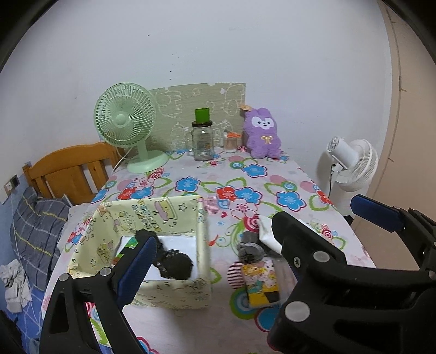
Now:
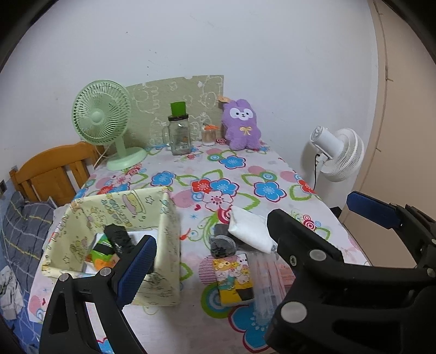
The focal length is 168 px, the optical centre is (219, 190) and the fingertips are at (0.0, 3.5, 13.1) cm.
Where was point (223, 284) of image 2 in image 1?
[252, 288]
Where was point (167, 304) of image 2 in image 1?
[199, 307]
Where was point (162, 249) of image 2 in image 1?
[204, 256]
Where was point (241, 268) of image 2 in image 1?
[268, 273]
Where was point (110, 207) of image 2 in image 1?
[140, 212]
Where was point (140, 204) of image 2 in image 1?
[173, 211]
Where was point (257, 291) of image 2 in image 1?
[283, 294]
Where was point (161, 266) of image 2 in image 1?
[204, 272]
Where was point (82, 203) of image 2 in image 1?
[110, 207]
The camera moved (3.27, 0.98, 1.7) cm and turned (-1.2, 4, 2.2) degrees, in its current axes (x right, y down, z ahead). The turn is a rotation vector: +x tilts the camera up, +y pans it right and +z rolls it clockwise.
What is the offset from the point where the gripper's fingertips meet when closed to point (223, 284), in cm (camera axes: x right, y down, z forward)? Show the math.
In image 1: (252, 288)
Lens distortion: too large to triangulate
Estimated depth ≈ 19.7 cm
Right of the camera ≈ 0.5 cm
Down from the camera ≈ 12.5 cm
From the fingertips = (right, down, depth) - fingertips = (0.5, 12.5, 19.7) - (0.0, 3.5, 13.1) = (0.5, 9.0, 6.6) cm
Between the fingers? no
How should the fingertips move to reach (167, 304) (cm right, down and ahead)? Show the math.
In image 1: (199, 307)
Lens distortion: too large to triangulate
Estimated depth ≈ 17.5 cm
Right of the camera ≈ -6.8 cm
Down from the camera ≈ 15.0 cm
From the fingertips = (right, down, depth) - fingertips = (-6.8, 15.0, 17.5) - (0.0, 3.5, 13.1) = (-6.8, 11.5, 4.4) cm
Between the fingers? no
